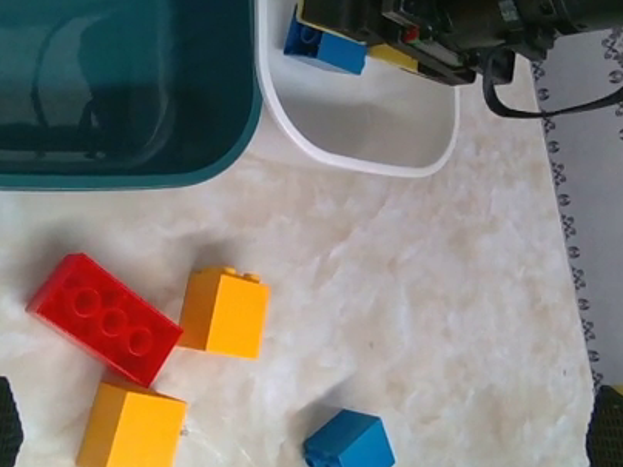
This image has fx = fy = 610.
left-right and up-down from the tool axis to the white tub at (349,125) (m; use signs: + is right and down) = [0.03, 0.07]
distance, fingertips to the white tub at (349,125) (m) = 0.33
